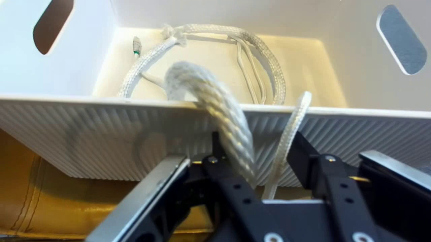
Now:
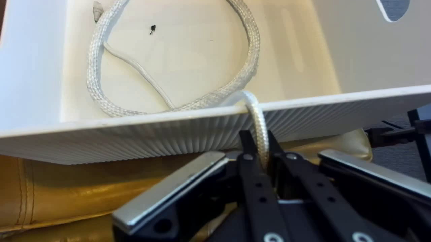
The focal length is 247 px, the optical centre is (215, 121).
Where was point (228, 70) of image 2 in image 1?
hidden
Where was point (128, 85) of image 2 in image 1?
hidden
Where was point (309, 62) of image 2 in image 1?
hidden
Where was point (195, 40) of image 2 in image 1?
[222, 81]
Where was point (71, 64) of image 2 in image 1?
[106, 88]
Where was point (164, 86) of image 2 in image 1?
hidden
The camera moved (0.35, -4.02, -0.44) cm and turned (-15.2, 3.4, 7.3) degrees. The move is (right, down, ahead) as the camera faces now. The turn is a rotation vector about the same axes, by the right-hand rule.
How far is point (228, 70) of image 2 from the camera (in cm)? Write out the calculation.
Same point in image 1: hidden, so can't triangulate
Depth by eye ≈ 33.5 cm
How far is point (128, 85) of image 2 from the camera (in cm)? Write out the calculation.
Same point in image 1: hidden, so can't triangulate
Depth by eye ≈ 31.9 cm
